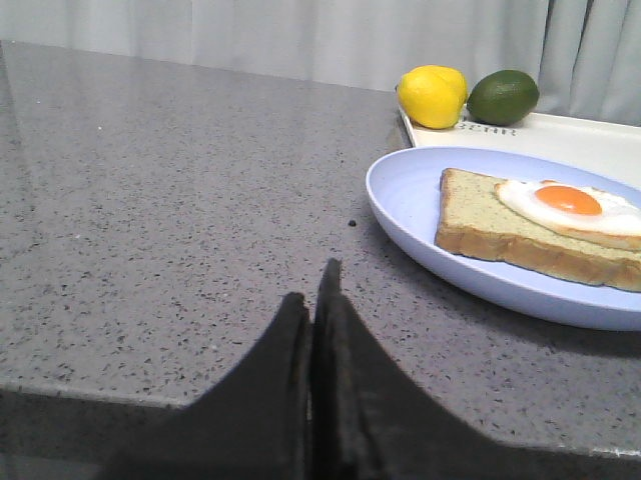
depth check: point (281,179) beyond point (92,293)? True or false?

True.

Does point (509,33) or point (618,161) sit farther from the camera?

Point (509,33).

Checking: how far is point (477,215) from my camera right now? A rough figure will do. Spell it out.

Thirty-one centimetres.

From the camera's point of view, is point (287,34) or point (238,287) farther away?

Point (287,34).

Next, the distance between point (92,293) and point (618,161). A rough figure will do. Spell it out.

Fifty-five centimetres.

